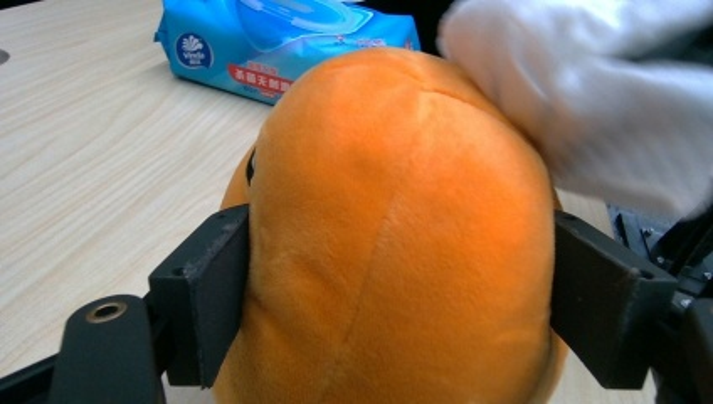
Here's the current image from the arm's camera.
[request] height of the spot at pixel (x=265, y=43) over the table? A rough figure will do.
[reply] Its height is 5 cm.
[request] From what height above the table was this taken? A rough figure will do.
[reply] The camera is at 16 cm.
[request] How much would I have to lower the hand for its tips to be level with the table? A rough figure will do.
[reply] I'd estimate 8 cm.
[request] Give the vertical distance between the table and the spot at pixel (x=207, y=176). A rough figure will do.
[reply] It's 0 cm up.
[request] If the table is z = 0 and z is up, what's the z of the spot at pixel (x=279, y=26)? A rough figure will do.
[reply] It's 6 cm up.
